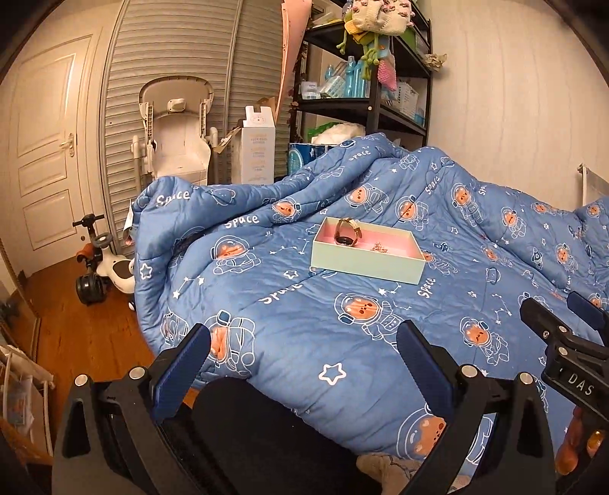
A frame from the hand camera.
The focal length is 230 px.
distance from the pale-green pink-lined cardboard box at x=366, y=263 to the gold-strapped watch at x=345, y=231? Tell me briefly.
About 152 millimetres apart.
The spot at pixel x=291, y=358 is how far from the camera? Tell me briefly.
Estimated at 230 millimetres.
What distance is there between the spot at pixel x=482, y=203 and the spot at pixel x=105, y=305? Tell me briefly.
1869 millimetres or so.
